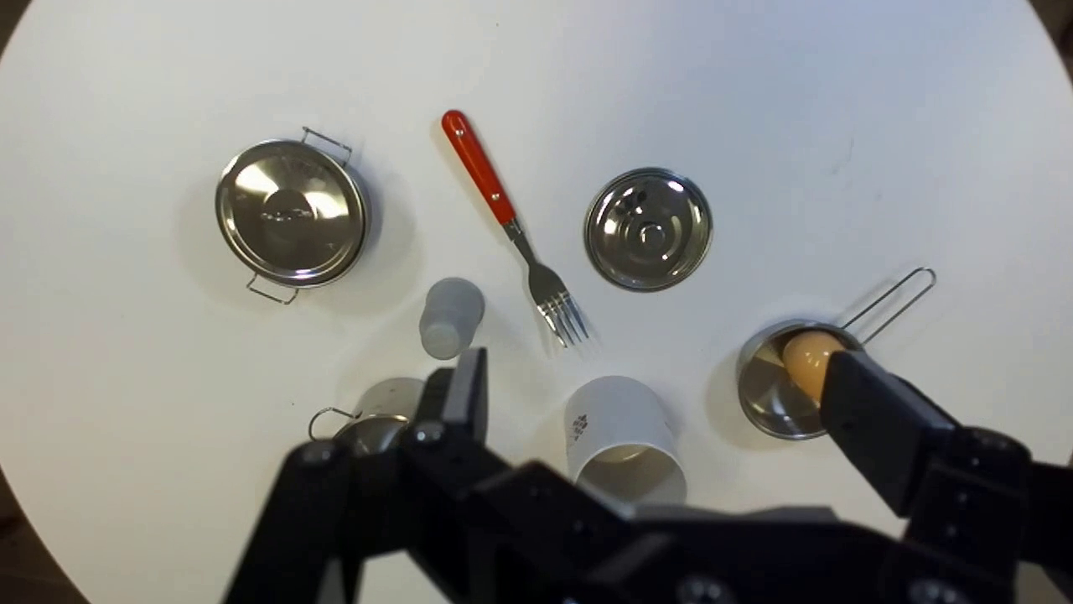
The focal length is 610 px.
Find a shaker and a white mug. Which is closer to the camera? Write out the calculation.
Shaker: pixel (453, 313), depth ≈ 40.7 cm
White mug: pixel (624, 464), depth ≈ 46.6 cm
Compare the depths: 40.7 < 46.6
Closer to the camera: shaker
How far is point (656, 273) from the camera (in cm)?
45.2
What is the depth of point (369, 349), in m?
0.482
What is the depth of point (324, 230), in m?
0.416
